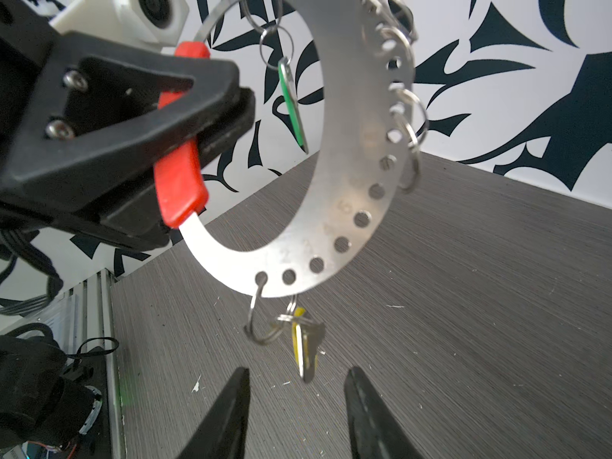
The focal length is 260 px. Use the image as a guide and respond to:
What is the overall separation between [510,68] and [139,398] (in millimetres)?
739

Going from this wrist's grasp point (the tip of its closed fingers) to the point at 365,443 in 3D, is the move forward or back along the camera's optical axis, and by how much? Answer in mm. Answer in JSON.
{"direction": "back", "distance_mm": 21}

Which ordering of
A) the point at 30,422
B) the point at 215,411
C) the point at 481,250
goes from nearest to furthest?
the point at 215,411 < the point at 30,422 < the point at 481,250

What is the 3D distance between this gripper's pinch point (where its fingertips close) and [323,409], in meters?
0.247

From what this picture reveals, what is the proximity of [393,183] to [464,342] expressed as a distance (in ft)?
1.068

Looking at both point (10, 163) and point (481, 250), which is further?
point (481, 250)

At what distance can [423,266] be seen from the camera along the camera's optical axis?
0.395 meters

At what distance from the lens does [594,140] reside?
39.8cm

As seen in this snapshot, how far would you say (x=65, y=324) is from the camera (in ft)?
1.571

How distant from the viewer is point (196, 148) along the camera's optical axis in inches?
3.77

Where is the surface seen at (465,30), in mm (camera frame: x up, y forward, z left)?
(321, 455, -273)

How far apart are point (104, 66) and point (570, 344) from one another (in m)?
0.449

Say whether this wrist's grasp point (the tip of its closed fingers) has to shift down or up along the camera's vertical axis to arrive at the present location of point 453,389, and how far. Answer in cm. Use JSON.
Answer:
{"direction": "down", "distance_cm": 11.1}

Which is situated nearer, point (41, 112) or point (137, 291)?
point (41, 112)

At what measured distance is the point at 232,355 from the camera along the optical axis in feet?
1.193

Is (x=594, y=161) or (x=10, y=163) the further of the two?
(x=594, y=161)

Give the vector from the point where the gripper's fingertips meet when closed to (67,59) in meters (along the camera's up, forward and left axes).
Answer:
(0.112, 0.001, 0.086)

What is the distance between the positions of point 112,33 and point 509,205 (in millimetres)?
539

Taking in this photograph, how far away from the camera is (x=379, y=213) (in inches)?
2.59

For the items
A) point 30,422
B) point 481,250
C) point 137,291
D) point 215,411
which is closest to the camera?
point 215,411

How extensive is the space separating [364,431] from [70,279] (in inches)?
28.07

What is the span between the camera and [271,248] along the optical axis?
0.239 ft

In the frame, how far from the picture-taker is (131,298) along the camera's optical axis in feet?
1.609

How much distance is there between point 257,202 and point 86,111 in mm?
522

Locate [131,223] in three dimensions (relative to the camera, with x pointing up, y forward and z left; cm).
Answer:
(0.3, 11.1, 7.7)

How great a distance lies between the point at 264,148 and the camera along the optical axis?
0.692 m

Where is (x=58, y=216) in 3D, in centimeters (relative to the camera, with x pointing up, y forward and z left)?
(0.5, 9.6, 9.6)
